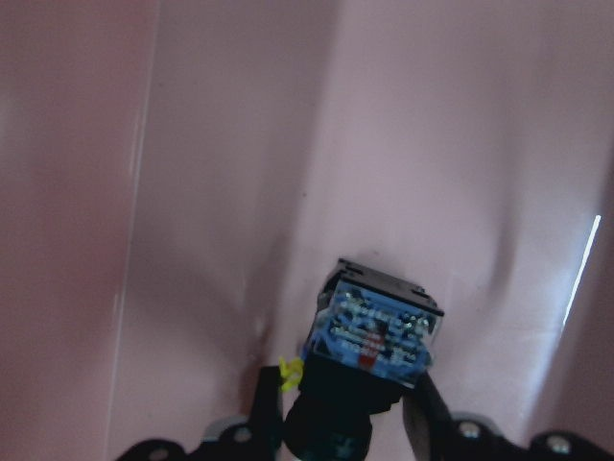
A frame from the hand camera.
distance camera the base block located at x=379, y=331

13.2 cm

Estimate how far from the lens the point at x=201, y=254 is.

15.9 cm

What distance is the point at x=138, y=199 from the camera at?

15.6 cm

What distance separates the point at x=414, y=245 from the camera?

15.7 cm

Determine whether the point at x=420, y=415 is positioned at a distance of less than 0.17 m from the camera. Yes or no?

yes

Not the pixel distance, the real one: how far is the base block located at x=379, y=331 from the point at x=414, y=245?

3.9 cm

